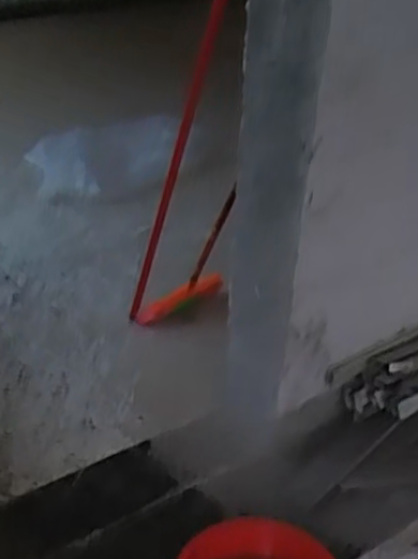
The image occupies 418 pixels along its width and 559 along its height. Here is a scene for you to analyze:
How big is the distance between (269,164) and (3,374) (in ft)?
3.027

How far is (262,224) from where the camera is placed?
61.77 inches

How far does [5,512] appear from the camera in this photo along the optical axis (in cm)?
149.6

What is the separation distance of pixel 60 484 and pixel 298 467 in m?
0.558

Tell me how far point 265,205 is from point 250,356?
0.465 metres

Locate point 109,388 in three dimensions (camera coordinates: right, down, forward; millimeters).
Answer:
(-263, 289, 1910)

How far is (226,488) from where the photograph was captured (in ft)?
5.358

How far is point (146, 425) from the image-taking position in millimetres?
1832

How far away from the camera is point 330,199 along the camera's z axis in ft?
5.255

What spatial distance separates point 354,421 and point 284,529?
1.836 ft

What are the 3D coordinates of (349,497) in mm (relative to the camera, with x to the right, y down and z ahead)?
(324, 498, 1640)

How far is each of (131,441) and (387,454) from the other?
622 millimetres

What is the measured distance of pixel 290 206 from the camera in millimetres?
1531

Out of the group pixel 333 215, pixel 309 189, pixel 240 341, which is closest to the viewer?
pixel 309 189

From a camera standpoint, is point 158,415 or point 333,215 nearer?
point 333,215

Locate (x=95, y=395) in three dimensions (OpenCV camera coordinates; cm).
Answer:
(-29.6, 30.3, 188.5)

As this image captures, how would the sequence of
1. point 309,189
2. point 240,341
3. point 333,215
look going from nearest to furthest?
point 309,189 → point 333,215 → point 240,341

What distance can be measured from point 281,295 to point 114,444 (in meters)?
0.543

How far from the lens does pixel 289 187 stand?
1490mm

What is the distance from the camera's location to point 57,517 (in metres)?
1.524

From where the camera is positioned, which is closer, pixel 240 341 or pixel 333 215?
pixel 333 215

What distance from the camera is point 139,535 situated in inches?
59.94
